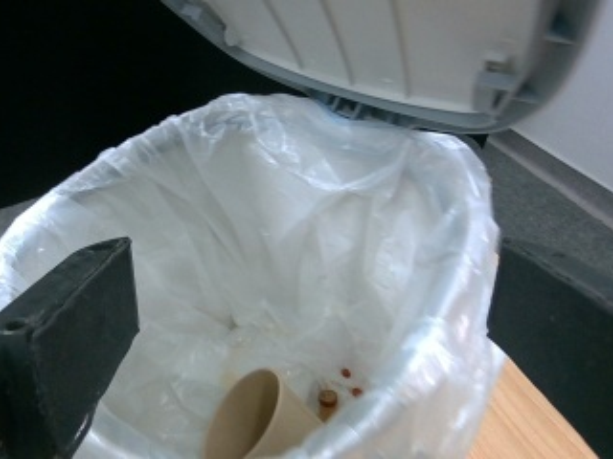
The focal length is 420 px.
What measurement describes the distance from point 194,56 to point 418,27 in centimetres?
103.6

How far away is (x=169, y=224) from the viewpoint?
268 millimetres

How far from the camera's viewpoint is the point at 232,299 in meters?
0.348

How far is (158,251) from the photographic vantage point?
27.2 cm

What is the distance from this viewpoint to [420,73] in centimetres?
18.9

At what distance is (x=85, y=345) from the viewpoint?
0.070m

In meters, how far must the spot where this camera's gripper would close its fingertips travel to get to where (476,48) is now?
0.105

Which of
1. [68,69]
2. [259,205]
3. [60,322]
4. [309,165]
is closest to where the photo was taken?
[60,322]

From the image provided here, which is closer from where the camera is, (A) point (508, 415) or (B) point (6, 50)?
(A) point (508, 415)

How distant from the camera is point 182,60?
3.482 ft

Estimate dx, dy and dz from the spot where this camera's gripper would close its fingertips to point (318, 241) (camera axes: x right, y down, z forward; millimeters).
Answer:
(7, 2, 169)

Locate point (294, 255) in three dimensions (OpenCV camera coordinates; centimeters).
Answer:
(-1.0, 1.9, 30.4)

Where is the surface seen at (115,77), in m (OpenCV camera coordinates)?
(-0.484, -0.387, 1.020)

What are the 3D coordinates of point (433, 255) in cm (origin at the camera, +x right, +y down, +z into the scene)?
(5.6, 1.1, 18.8)

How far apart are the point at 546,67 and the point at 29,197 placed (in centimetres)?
134.4

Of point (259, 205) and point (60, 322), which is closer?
point (60, 322)

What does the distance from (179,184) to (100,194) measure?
53mm

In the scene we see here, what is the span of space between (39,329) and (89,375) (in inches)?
0.70

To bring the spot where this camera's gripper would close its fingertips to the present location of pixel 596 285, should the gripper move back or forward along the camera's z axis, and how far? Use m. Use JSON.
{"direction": "back", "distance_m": 0.038}

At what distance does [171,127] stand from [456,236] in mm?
171

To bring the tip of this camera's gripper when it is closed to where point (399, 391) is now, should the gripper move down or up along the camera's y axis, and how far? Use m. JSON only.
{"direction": "down", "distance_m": 0.045}

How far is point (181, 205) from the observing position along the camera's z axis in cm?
26.6

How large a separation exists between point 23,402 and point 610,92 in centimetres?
163.3

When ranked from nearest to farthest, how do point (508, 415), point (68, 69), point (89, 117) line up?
point (508, 415)
point (68, 69)
point (89, 117)

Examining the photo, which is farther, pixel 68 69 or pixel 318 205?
pixel 68 69

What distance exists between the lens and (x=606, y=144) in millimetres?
1372

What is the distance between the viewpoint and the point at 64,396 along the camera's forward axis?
0.064m
